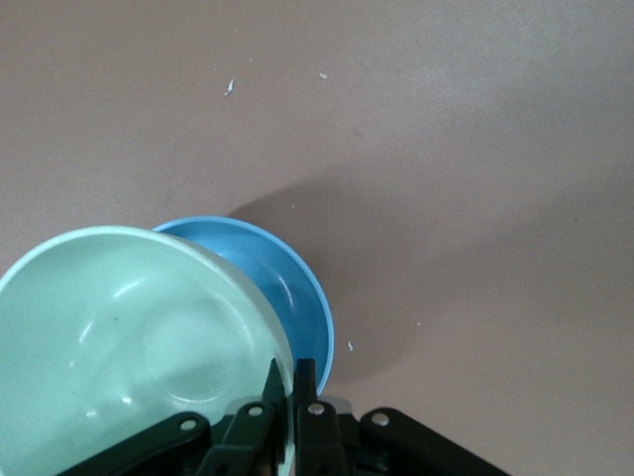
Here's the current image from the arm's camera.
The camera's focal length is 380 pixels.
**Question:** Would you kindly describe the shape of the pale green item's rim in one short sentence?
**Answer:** The rim is round.

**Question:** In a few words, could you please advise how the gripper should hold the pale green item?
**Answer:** Pinch its rim gently and firmly.

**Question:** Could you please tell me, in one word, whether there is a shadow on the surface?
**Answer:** Yes

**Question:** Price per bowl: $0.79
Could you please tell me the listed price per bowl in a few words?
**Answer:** $0.79 per bowl

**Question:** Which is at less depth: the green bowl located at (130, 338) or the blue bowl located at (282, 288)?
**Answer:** When the green bowl located at (130, 338) and the blue bowl located at (282, 288) are compared by distance to the camera, the closer is the green bowl.

